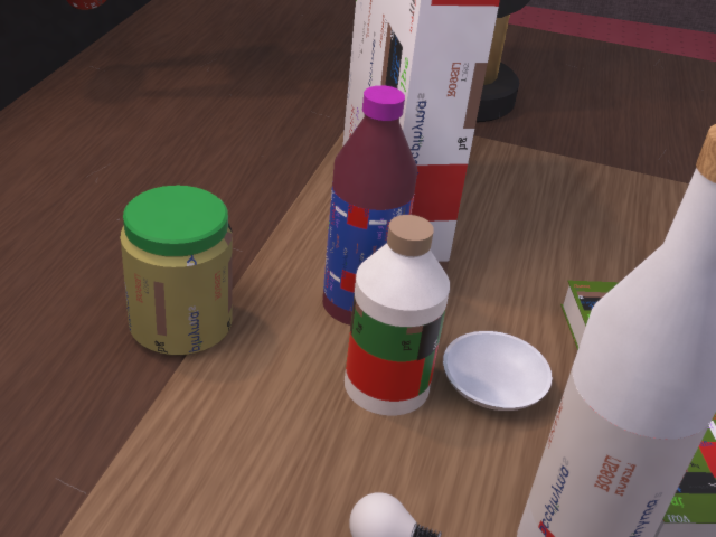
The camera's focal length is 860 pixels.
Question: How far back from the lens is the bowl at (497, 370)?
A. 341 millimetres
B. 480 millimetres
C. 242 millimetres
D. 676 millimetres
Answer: D

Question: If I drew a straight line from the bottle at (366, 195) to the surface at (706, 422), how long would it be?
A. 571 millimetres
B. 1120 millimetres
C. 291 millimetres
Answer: C

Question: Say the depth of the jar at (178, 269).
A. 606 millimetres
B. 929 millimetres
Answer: A

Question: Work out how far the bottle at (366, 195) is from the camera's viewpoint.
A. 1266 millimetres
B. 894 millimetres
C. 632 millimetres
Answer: C

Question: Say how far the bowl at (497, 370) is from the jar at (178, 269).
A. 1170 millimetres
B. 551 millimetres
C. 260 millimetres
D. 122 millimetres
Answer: C

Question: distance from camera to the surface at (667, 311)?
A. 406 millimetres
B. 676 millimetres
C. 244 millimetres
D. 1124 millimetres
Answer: A

